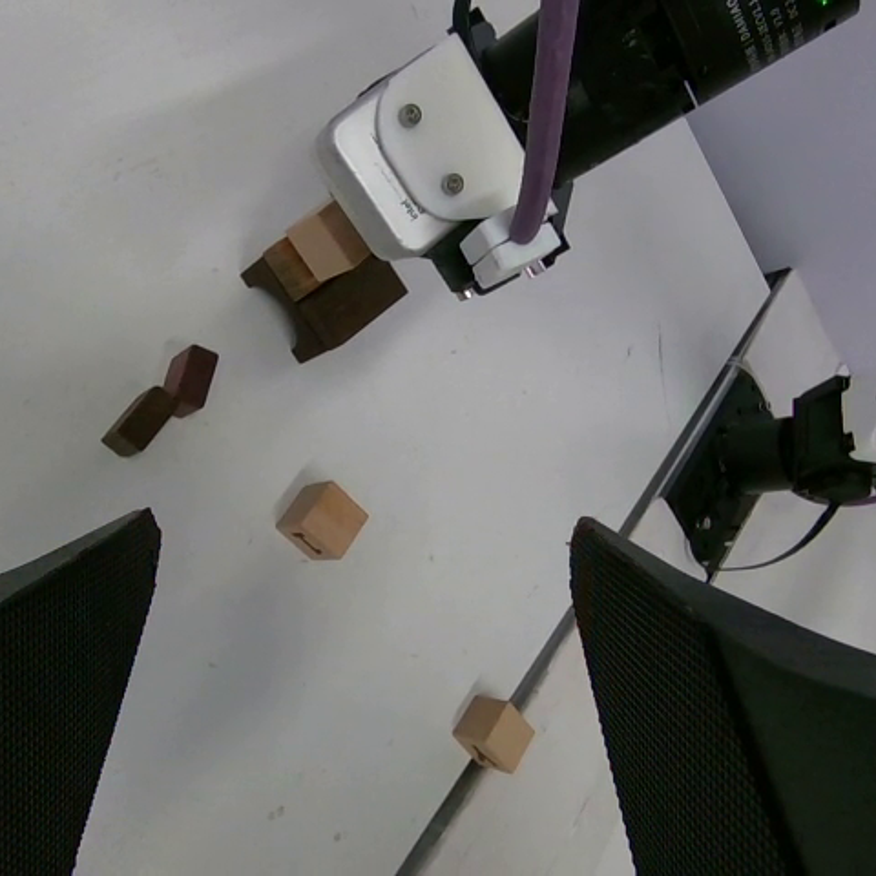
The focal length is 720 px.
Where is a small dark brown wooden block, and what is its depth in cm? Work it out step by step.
Pixel: (154, 409)
Opposite edges: (116, 451), (167, 392)
Span in the image = sqrt((167 - 116)**2 + (451 - 392)**2) = 78 px
Physical span ~ 3.6 cm
Distance = focal length * physical span / span in the image = 720 * 3.6 / 78 = 33.2 cm
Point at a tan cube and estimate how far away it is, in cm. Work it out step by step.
Pixel: (323, 521)
Opposite edges: (297, 496), (347, 546)
Span in the image = sqrt((347 - 297)**2 + (546 - 496)**2) = 71 px
Physical span ~ 3.9 cm
Distance = focal length * physical span / span in the image = 720 * 3.9 / 71 = 39.5 cm
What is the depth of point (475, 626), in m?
0.453
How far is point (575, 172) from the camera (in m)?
0.255
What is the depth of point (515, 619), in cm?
47.5
